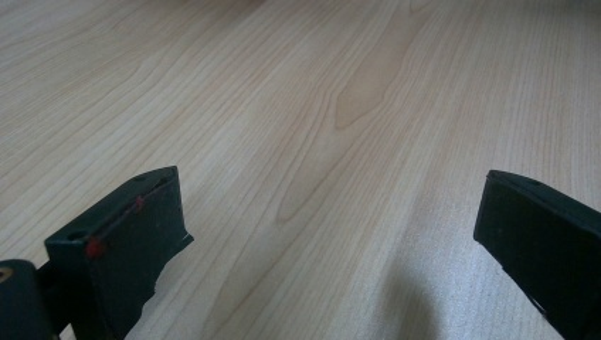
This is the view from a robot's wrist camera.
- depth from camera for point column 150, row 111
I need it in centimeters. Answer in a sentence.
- It's 17cm away.
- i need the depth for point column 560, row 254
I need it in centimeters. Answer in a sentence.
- I'd say 6cm.
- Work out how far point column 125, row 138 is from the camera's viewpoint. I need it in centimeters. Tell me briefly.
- Somewhere near 16cm.
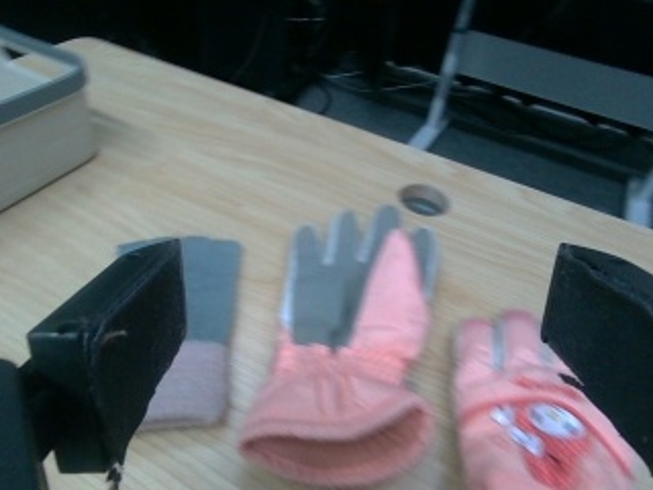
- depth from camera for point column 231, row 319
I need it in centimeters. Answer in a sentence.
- It's 31cm away.
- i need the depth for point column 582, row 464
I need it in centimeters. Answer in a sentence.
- I'd say 21cm.
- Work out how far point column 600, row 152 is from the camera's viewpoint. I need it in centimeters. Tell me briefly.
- Somewhere near 176cm.
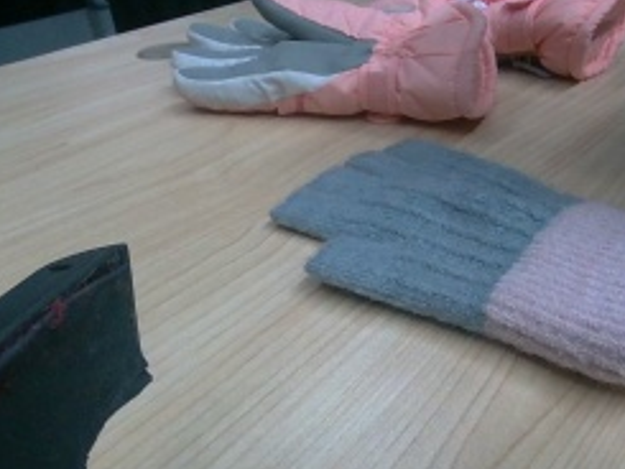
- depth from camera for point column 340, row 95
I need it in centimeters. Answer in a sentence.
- It's 31cm away.
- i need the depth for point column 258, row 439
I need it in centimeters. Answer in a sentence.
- I'd say 15cm.
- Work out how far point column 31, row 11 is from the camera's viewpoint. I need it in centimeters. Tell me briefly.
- Somewhere near 155cm.
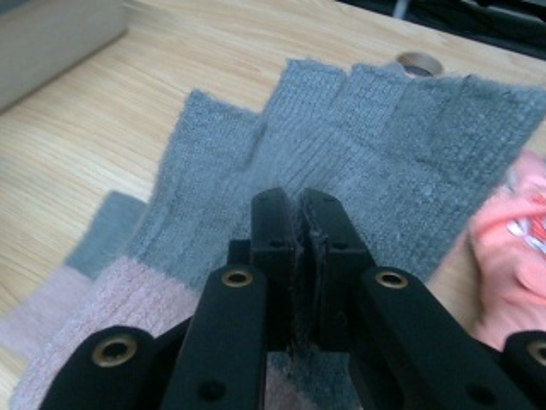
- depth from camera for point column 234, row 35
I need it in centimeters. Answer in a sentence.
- It's 42cm away.
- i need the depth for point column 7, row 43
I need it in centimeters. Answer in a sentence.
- I'd say 29cm.
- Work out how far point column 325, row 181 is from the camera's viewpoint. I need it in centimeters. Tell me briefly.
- Somewhere near 11cm.
